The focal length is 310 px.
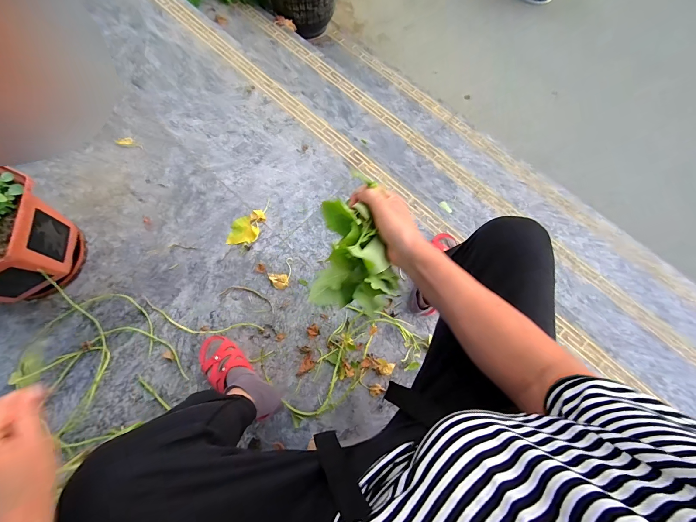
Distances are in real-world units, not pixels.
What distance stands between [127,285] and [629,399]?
100.0 centimetres

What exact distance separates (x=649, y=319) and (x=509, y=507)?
1.024 m

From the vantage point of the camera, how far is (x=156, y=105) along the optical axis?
103.2cm

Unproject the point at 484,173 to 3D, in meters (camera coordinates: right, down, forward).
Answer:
(0.551, -0.354, 1.257)

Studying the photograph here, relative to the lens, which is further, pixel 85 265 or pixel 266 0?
pixel 266 0

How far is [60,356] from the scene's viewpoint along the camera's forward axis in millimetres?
783

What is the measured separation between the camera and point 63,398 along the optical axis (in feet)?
2.457

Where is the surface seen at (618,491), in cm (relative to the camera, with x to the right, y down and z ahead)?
(15.8, 13.5, 18.2)

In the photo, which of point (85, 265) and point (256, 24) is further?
point (256, 24)

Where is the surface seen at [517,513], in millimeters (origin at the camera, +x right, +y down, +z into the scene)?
(105, 156, 192)

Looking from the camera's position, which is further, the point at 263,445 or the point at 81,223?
the point at 81,223

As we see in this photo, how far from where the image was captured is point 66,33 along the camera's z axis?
136.0 cm

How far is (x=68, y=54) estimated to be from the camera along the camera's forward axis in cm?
137.7

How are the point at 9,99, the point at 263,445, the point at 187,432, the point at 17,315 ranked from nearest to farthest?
the point at 187,432
the point at 263,445
the point at 17,315
the point at 9,99

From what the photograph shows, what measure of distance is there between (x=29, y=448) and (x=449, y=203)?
104.4cm

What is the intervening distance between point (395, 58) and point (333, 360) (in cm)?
173.0

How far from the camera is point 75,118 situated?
1412 mm

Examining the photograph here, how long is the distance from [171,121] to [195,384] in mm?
813

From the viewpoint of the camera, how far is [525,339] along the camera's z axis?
31.5cm

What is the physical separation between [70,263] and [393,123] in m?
1.099

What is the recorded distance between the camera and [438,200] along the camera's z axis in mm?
1053

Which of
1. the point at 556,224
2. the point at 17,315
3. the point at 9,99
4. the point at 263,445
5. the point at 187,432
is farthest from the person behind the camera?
the point at 9,99

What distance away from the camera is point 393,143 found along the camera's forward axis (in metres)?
1.132
